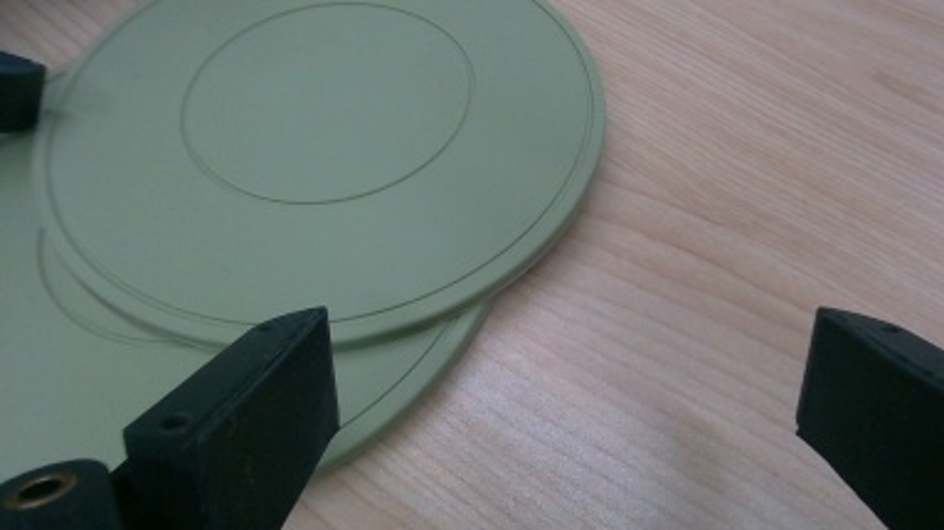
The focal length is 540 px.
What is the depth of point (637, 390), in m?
0.133
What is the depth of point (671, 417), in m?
0.130
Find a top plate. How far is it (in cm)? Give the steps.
Position in the image: (306, 154)
Endpoints: (35, 172), (592, 172)
Size in the image = 592 - 35 = 557 px
Actual size ≈ 15.0 cm
Depth = focal length × actual size / size in the image = 540 × 15.0 / 557 = 14.5 cm
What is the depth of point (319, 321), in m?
0.085
